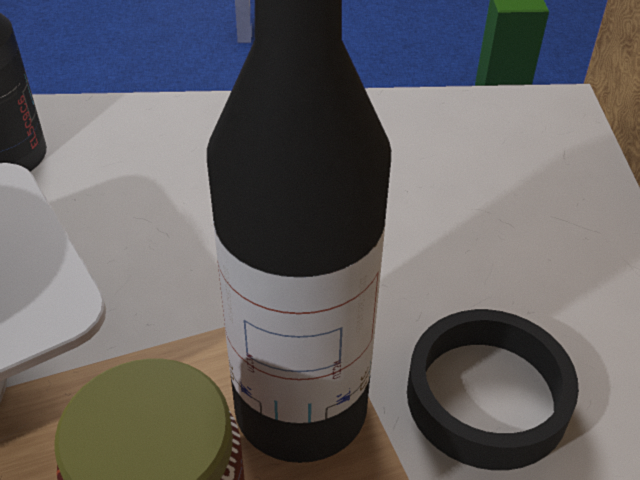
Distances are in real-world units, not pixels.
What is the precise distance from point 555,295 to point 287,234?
0.271m

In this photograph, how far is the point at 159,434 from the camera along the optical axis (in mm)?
317

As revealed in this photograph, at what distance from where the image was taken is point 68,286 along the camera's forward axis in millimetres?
427

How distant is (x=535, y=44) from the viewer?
6.832 feet

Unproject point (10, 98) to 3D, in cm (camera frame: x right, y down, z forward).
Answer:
(-21.2, -9.7, 56.4)

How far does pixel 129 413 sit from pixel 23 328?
11.3 cm

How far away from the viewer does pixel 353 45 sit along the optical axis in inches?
94.93

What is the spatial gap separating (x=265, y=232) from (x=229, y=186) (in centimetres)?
2.3

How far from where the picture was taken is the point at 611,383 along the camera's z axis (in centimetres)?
48.4

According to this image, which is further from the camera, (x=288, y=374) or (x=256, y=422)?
(x=256, y=422)

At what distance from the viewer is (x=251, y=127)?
11.99 inches

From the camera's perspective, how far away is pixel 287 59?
0.289 m

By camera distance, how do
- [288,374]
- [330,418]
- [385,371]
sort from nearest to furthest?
[288,374] < [330,418] < [385,371]

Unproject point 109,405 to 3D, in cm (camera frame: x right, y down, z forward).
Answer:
(-8.3, 6.5, 32.6)

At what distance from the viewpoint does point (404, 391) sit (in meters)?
0.479

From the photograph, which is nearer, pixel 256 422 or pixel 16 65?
pixel 256 422

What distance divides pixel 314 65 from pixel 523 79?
77.71 inches

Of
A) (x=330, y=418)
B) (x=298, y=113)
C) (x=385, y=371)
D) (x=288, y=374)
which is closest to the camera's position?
(x=298, y=113)

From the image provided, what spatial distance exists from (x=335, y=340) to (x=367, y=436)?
10.6 cm

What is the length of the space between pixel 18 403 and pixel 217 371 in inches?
4.46

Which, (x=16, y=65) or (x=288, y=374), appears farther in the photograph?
(x=16, y=65)

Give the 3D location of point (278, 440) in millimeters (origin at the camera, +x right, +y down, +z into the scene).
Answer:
(-22, 105, 431)

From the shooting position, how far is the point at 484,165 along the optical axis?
62.1 centimetres
